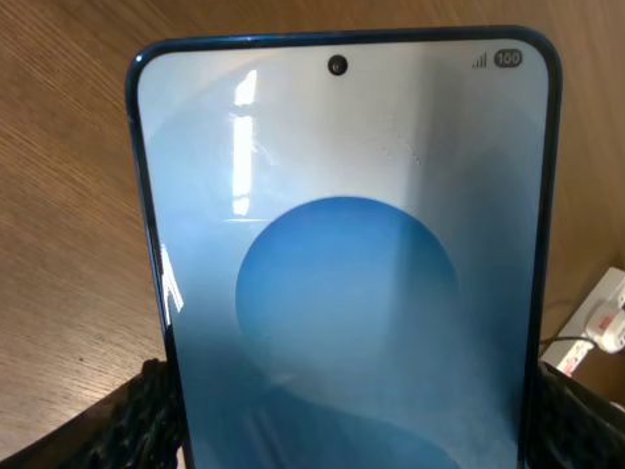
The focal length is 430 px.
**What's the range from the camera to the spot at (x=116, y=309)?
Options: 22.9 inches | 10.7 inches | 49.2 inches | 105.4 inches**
10.7 inches

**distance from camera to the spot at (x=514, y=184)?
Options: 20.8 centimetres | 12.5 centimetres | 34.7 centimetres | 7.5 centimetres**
7.5 centimetres

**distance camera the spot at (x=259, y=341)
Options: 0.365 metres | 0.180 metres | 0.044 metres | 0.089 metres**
0.089 metres

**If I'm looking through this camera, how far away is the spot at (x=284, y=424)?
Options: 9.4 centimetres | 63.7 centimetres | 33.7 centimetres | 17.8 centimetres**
9.4 centimetres

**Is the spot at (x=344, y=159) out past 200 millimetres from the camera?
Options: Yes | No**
No

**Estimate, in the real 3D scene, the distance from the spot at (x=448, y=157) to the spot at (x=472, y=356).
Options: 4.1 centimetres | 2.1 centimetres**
4.1 centimetres

